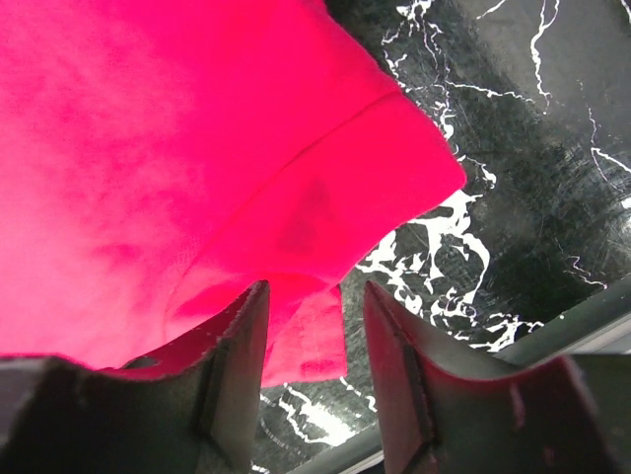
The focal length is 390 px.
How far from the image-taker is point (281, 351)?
19.0 cm

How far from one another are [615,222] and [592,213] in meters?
0.012

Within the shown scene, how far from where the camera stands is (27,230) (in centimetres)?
17.2

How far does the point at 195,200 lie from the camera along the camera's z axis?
0.529ft

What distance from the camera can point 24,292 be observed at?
18.6 centimetres

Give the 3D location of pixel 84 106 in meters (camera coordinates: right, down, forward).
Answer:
(-0.091, -0.052, 0.147)

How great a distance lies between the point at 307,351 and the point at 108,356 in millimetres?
105

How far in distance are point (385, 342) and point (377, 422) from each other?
147 mm

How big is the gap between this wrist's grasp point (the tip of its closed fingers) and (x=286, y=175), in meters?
0.047

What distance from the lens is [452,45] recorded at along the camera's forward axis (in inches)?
5.63

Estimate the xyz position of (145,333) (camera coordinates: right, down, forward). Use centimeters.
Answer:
(-8.7, 4.6, 19.3)

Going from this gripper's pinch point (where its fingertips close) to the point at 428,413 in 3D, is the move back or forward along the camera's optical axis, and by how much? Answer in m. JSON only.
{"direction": "back", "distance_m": 0.086}

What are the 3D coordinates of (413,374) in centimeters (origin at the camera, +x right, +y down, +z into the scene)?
(1.8, 2.5, 7.4)

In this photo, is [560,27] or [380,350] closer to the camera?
[380,350]

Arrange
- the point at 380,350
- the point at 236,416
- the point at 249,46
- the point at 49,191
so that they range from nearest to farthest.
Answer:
the point at 236,416 → the point at 380,350 → the point at 249,46 → the point at 49,191

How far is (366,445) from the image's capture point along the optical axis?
237 millimetres

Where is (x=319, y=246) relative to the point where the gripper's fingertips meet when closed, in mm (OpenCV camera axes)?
(2, -17, 11)

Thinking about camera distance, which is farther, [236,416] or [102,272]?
[102,272]

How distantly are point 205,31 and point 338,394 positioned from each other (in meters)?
0.187

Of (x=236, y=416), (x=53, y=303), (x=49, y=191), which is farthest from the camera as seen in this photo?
(x=53, y=303)

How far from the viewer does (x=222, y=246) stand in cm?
16.7

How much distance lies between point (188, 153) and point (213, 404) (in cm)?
10.8

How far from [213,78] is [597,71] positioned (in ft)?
0.475

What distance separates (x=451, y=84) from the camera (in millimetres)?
149

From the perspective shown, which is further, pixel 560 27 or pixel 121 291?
pixel 121 291

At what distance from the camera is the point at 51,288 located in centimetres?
18.4

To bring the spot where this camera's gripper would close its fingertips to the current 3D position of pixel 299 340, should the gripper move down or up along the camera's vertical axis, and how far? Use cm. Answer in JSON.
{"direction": "down", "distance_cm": 2.9}
